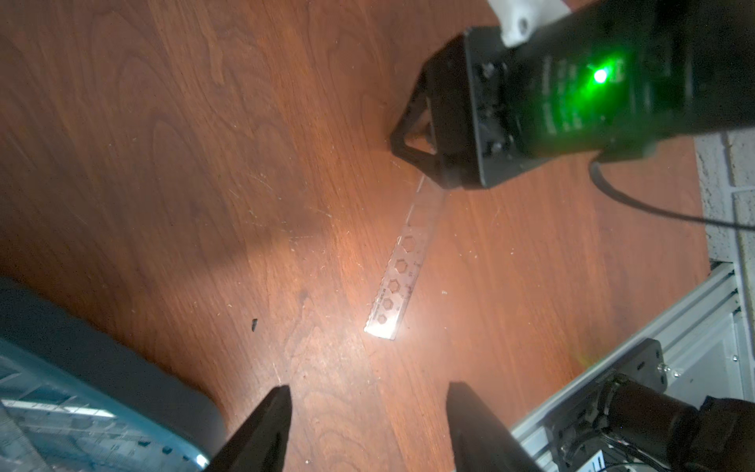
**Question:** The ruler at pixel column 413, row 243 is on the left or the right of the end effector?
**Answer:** right

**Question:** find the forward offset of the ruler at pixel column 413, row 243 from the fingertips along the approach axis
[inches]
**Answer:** 5.7

